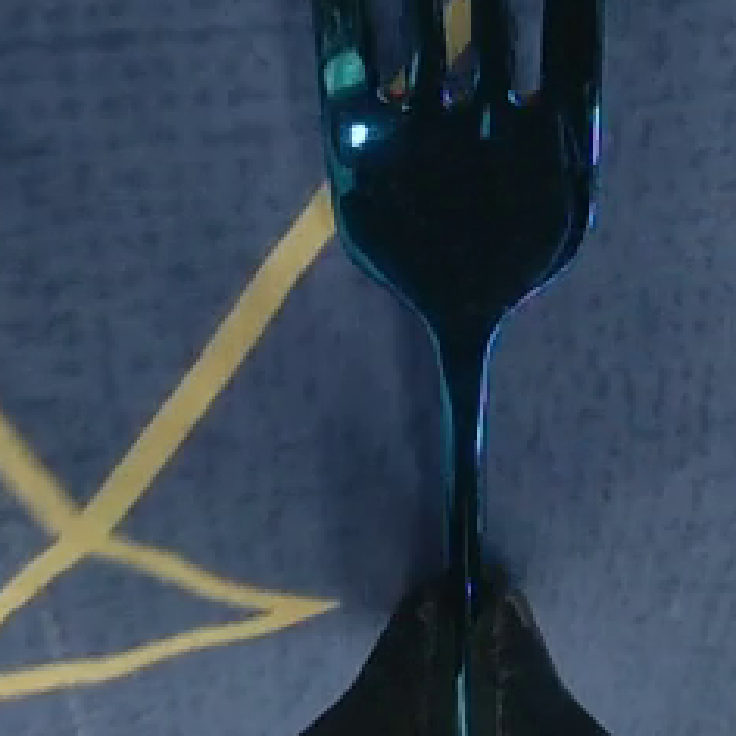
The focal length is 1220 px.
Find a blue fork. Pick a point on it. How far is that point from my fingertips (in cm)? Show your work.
Where the fingertips would meet: pixel (463, 624), depth ≈ 14.9 cm
Blue fork: pixel (456, 182), depth ≈ 11.4 cm
Ahead = object depth - fingertip depth = 11.4 - 14.9 = -3.5 cm
Right of the fingertips ≈ -0.1 cm
Down from the fingertips ≈ -4.6 cm
Total distance = sqrt(ahead^2 + right^2 + down^2) = sqrt((-3.5)^2 + (-0.1)^2 + (-4.6)^2) = 5.8 cm
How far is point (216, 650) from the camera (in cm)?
14.9
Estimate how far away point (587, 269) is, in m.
0.126
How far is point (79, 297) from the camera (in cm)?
11.7
